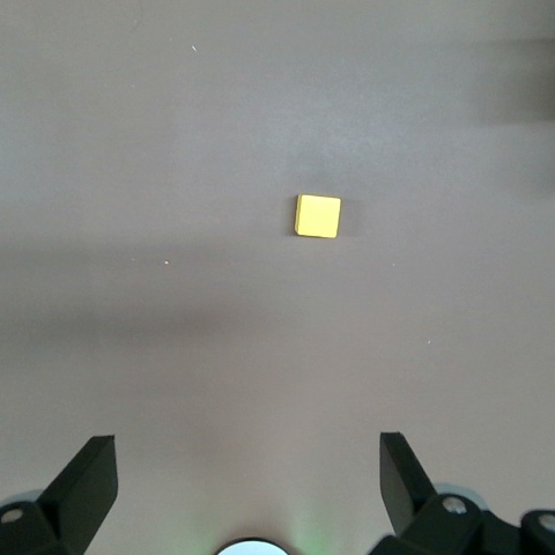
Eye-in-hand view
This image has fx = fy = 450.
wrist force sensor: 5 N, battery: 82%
<question>At what distance from the camera does the block located at x=317, y=216 appear? (in centimeters)</question>
<answer>56.4 cm</answer>
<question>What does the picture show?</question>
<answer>A yellow block on a smooth grey surface, with a robot gripper's black fingers at the bottom corners.</answer>
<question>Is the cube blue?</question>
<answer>No, it's yellow.</answer>
<question>Find the gripper-frame vertical offset from the pointing axis to the block located at x=317, y=216. (in centimeters)</question>
<answer>9.1 cm up</answer>
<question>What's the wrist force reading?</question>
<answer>It reads 5 N.</answer>
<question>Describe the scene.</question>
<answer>A small yellow block sits alone on a plain grey surface marked by soft shadows and a few tiny white specks. Two black gripper fingers reach in from the bottom corners. Between them, part of a pale round shape with a dark rim shows at the bottom edge.</answer>
